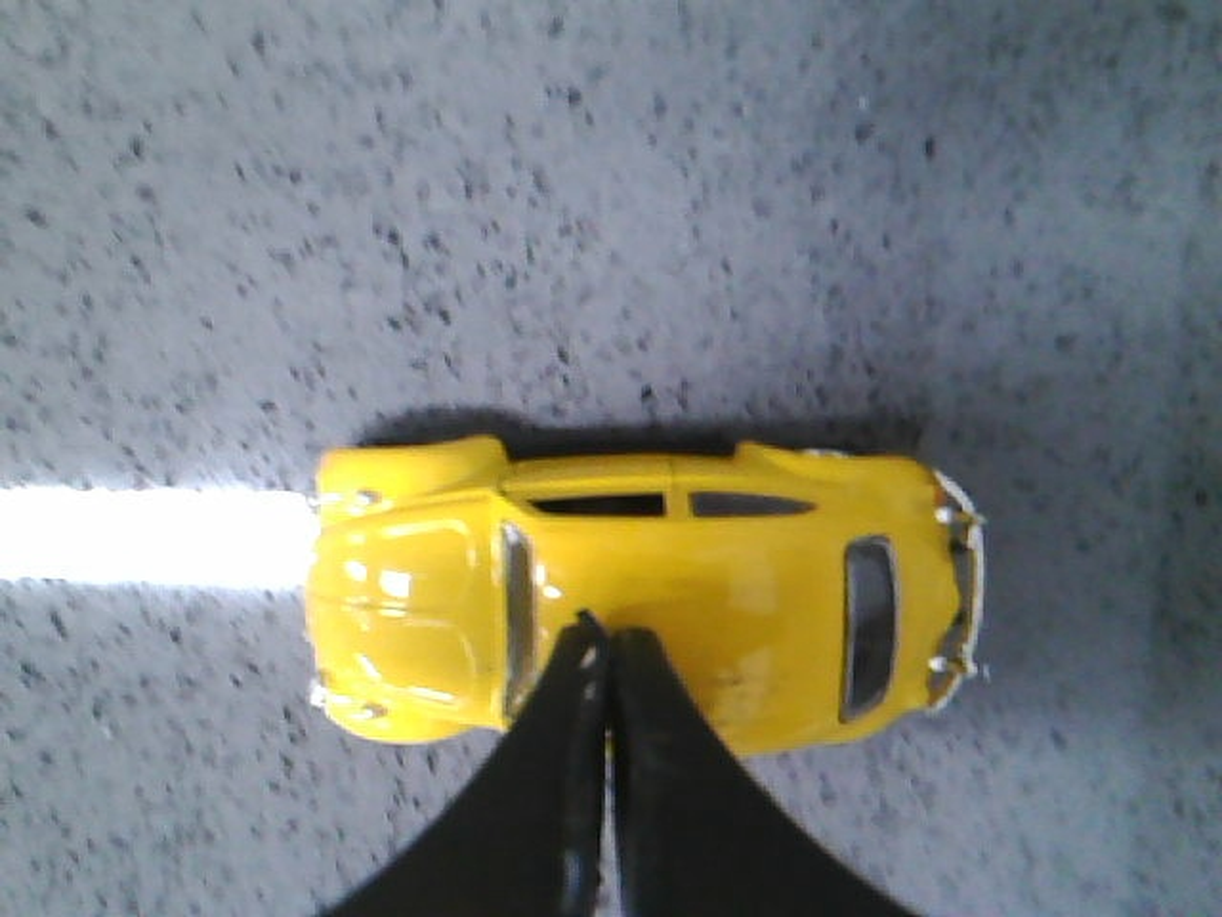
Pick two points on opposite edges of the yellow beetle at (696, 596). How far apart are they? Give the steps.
True size: about 9.9 cm
Edges: (308, 586), (980, 605)
Apparent size = sqrt((980 - 308)^2 + (605 - 586)^2) = 672 px
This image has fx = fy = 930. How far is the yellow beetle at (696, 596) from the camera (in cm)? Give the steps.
Distance from the camera = focal length * true size / apparent size = 930 * 9.9 / 672 = 13.7 cm
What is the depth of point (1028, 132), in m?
0.15
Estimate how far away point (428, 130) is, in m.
0.15
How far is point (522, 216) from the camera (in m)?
0.15
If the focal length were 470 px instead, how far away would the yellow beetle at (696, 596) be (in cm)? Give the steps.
Distance from the camera = focal length * true size / apparent size = 470 * 9.9 / 672 = 6.9 cm
